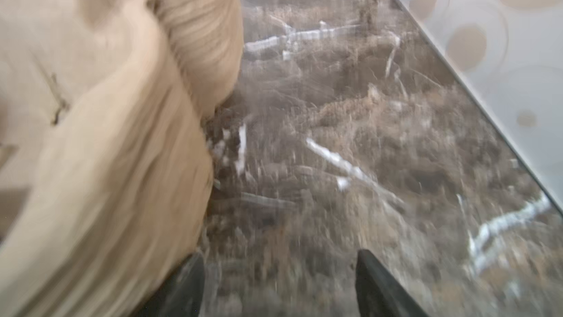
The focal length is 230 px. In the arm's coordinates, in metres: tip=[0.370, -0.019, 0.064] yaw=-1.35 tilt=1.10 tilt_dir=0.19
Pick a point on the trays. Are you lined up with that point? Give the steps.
Trays: at (94, 107)
Where the gripper would land, going straight down: (273, 279)
Gap right in the picture ≈ -0.049 m
Gap up in the picture ≈ 0.020 m
Picture right, in the arm's axes = (cos(yaw), sin(yaw)) = (cos(-1.35), sin(-1.35)) = (0.219, -0.976)
Picture up, in the arm's axes = (-sin(yaw), cos(yaw)) = (0.976, 0.219)
Move = gap right × picture right + gap up × picture up = -0.049 × (0.219, -0.976) + 0.020 × (0.976, 0.219) = (0.009, 0.052) m
Target = tip + move = (0.370, -0.019) + (0.009, 0.052) = (0.379, 0.033) m
Distance to move = √(0.009² + 0.052²) = 0.053 m
Lined up (within 0.02 m)? 0.053 ≥ 0.02, so no
